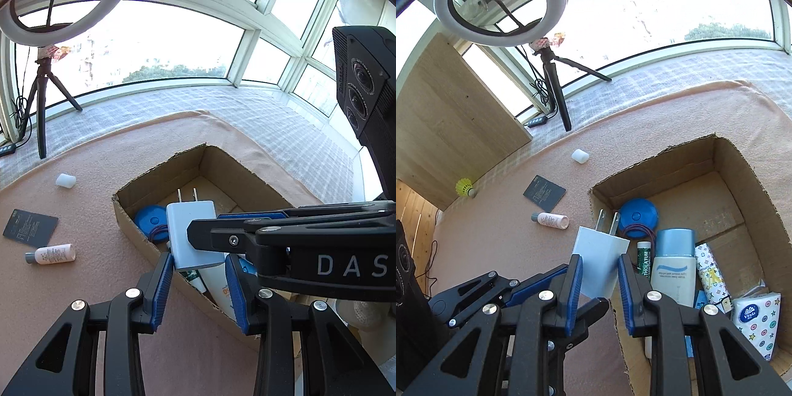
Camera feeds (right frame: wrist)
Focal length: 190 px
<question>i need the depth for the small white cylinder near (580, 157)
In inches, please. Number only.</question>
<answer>12.5</answer>
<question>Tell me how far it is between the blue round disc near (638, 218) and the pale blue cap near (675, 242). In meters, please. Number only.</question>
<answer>0.056</answer>
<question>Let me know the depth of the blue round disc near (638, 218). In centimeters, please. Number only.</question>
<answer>21.2</answer>
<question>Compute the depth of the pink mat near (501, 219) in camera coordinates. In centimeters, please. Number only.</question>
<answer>36.7</answer>
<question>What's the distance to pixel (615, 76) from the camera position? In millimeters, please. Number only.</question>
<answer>422</answer>
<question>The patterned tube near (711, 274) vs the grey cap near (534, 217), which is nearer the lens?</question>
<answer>patterned tube</answer>
